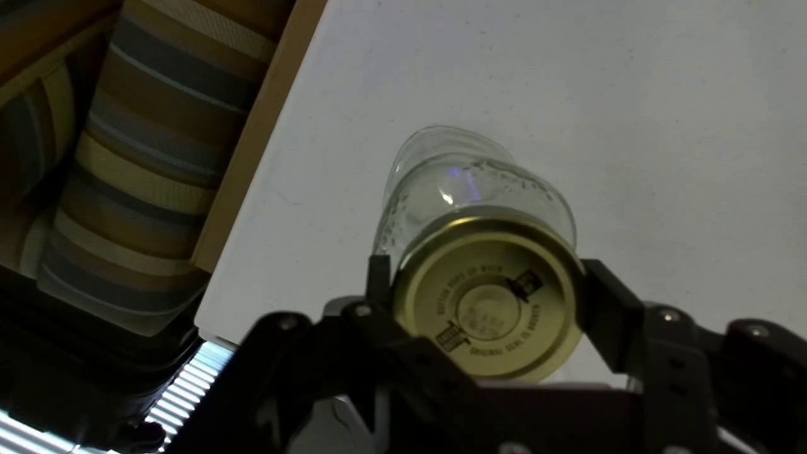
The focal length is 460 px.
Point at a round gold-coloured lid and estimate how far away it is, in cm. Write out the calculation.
Pixel: (488, 278)
Endpoints: (418, 237), (574, 347)
Size in the image = √((574 - 418)² + (347 - 237)²) = 191 px
Real size ≈ 6.2 cm
Depth = focal length · real size / size in the image = 460 · 6.2 / 191 = 14.9 cm
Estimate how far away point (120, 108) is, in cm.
35.5
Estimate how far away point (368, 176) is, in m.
0.320
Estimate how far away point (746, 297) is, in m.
0.343
